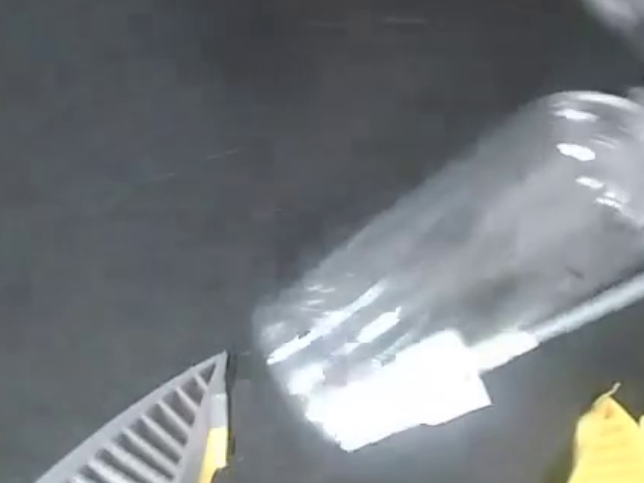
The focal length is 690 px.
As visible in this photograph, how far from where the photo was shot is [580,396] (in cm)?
21.2

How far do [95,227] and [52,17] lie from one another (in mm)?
50

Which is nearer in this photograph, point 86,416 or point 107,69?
point 107,69

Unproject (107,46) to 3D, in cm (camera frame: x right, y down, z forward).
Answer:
(-4.8, -4.3, 15.6)

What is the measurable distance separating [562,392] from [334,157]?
0.103m

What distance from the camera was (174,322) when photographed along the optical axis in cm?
18.7

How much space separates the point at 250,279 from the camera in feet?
0.603

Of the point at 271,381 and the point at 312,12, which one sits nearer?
the point at 312,12

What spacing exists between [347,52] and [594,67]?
0.059 m

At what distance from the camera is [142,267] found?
0.179 meters

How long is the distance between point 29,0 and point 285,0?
55 millimetres

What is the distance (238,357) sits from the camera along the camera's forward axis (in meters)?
0.194

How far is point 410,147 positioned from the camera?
0.567ft

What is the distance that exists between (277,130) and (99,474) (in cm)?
9.6

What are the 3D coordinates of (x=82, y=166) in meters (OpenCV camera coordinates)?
(-0.057, -0.018, 0.167)

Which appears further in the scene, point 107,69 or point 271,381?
point 271,381

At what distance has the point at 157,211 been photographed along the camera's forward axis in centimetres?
17.3

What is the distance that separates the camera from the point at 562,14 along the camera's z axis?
0.534ft

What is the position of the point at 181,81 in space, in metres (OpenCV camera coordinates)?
(-0.032, -0.037, 0.161)

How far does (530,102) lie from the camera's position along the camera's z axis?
171 millimetres

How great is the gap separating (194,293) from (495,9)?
0.101m
